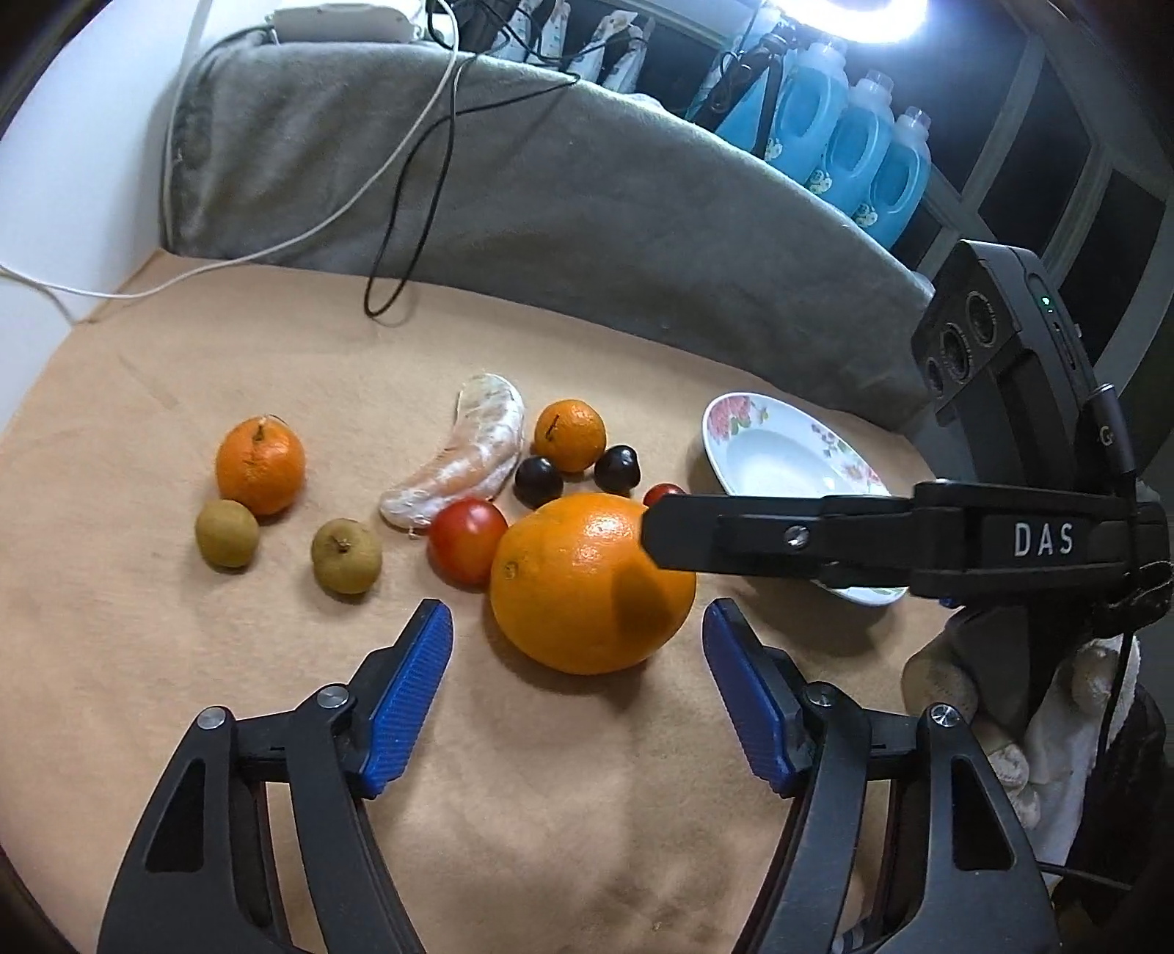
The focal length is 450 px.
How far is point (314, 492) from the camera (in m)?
0.170
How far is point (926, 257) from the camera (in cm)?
101.1
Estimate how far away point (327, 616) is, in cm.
13.9
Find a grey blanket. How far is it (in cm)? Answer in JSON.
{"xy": [588, 183], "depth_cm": 27.2}
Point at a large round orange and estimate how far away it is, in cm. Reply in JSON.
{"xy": [591, 583], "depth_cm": 12.9}
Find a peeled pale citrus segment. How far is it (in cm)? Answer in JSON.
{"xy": [463, 464], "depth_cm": 18.4}
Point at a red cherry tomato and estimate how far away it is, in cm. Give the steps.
Pixel: (467, 540)
Opposite edges: (448, 583), (478, 498)
Apparent size = √((478 - 448)² + (583 - 498)²) = 90 px
Real size ≈ 3.5 cm
Depth = focal length · real size / apparent size = 450 · 3.5 / 90 = 17.5 cm
